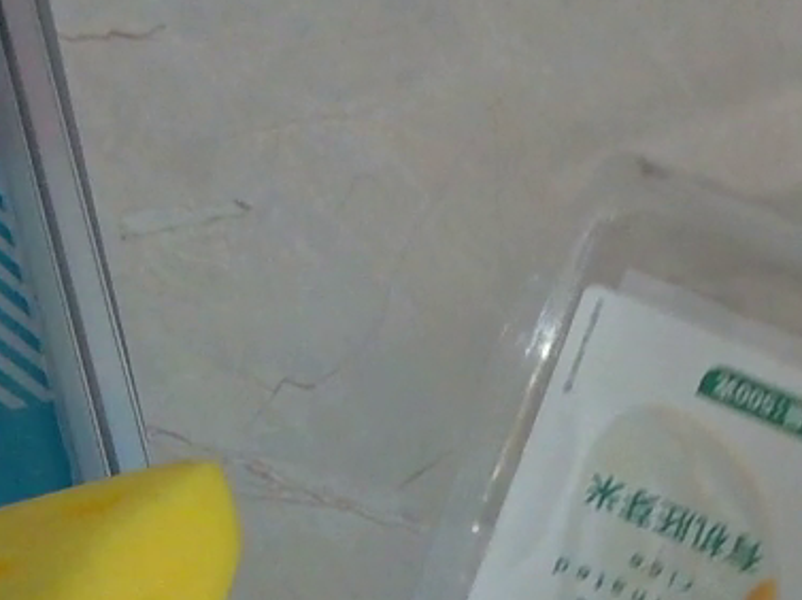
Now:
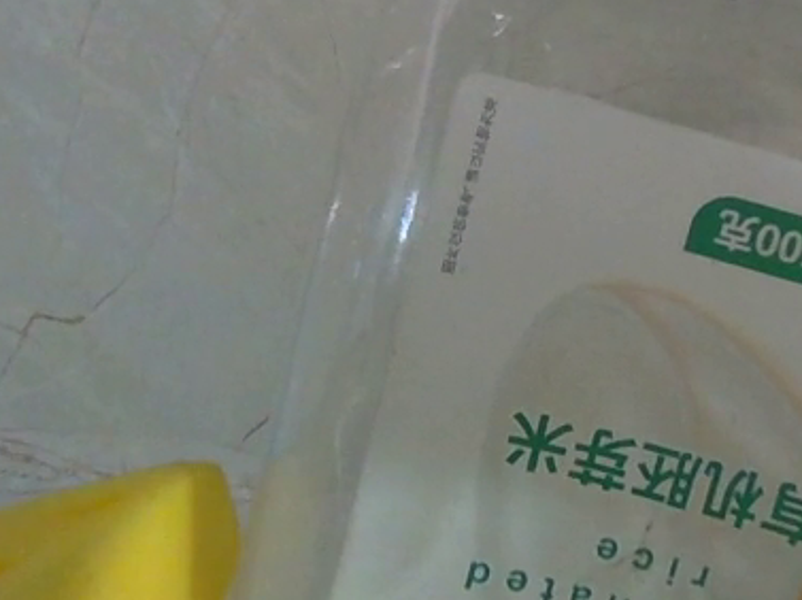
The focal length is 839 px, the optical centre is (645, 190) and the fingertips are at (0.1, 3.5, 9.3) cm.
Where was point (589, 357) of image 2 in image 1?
[637, 447]
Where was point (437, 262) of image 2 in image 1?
[560, 385]
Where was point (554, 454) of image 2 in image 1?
[611, 501]
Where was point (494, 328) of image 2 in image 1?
[587, 425]
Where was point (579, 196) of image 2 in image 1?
[642, 357]
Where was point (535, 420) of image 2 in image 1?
[604, 479]
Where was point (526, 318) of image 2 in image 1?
[605, 421]
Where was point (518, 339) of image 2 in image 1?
[599, 432]
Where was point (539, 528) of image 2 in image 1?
[599, 544]
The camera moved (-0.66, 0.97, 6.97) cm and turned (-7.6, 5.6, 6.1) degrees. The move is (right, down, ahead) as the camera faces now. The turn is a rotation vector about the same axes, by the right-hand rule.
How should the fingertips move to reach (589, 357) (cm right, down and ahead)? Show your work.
Same point in image 1: (637, 447)
Lens distortion: small
With the camera's turn undone = (637, 447) rotated by (7.6, -5.6, -6.1) degrees = (577, 334)
Parallax in y = 334 - 357 = -23 px
Pixels from centre = 334 - 190 = 144 px
Depth = (focal length × move down - pixels from centre × move ahead) / parallax = (839 × 0.97 - 144 × 6.97) / (-23) = (813.83 - 1003.68) / (-23) = -189.85 / (-23) = 8.3 cm
Right of the camera = (x - centre x) × depth / focal length = (589 - 645) × 8.3 / 839 = -0.6 cm
Down from the camera = (y - centre y) × depth / focal length = (357 - 190) × 8.3 / 839 = 1.7 cm
From the fingertips = (right, down, depth) - fingertips = (-0.6, 1.7, 8.3) - (0.1, 3.5, 9.3) = (-0.7, -1.8, -1.0) cm
Between the fingers? no
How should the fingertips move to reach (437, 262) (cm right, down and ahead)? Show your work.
Same point in image 1: (560, 385)
Lens distortion: small
With the camera's turn undone = (560, 385) rotated by (7.6, -5.6, -6.1) degrees = (494, 285)
Parallax in x = 494 - 437 = 57 px
Pixels from centre = 494 - 645 = -151 px
Depth = (focal length × move right - pixels from centre × move ahead) / parallax = (839 × (-0.66) - (-151) × 6.97) / 57 = (-553.74 - (-1052.47)) / 57 = 498.73 / 57 = 8.7 cm
Right of the camera = (x - centre x) × depth / focal length = (437 - 645) × 8.7 / 839 = -2.2 cm
Down from the camera = (y - centre y) × depth / focal length = (262 - 190) × 8.7 / 839 = 0.7 cm
From the fingertips = (right, down, depth) - fingertips = (-2.2, 0.7, 8.7) - (0.1, 3.5, 9.3) = (-2.3, -2.8, -0.6) cm
Between the fingers? no
